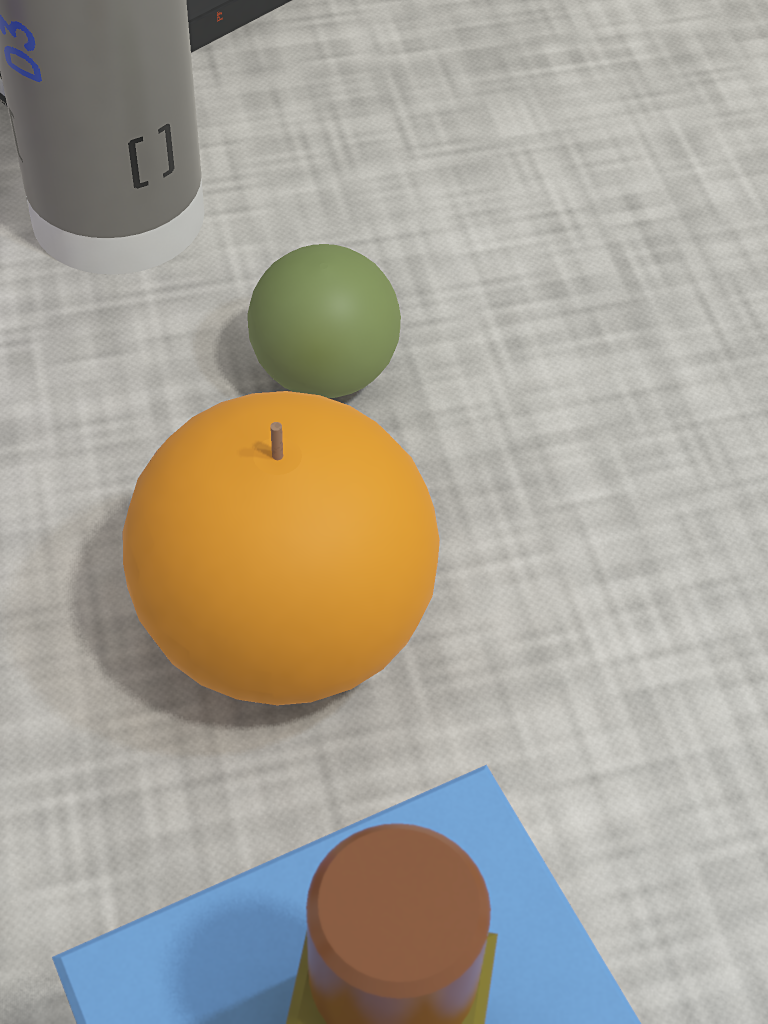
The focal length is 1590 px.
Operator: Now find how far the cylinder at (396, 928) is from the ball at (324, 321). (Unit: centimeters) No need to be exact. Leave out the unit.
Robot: 26
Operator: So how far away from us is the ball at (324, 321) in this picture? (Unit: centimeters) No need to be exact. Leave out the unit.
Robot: 42
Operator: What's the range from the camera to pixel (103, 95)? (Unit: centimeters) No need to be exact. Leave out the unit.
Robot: 43
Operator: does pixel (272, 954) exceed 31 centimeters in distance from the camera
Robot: Nope.
